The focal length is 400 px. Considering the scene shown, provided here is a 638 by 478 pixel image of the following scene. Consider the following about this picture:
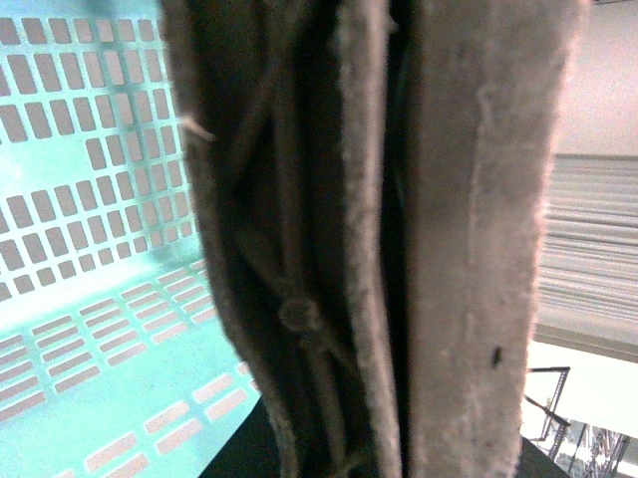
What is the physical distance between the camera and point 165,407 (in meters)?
0.229

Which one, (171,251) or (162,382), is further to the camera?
(171,251)

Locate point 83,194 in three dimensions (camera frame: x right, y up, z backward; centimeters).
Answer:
(-16.4, 3.5, -27.5)

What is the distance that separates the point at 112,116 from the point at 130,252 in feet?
0.340

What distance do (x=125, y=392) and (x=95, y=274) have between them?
105 mm

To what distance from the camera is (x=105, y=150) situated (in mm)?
274

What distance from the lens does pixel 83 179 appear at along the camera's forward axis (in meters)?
0.272

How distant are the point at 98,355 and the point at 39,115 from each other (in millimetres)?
156

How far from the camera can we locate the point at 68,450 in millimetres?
209

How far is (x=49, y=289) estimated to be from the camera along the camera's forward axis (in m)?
0.281

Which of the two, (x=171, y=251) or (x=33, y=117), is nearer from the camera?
(x=33, y=117)

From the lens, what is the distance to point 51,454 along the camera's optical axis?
20.7 centimetres

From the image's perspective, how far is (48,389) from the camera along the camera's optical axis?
23.8 centimetres

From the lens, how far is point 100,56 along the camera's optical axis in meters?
0.252

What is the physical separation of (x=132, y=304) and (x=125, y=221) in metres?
0.063

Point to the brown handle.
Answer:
(299, 199)

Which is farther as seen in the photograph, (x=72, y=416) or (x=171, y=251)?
(x=171, y=251)

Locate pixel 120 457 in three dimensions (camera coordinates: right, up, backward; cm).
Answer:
(-10.3, -11.1, -20.5)
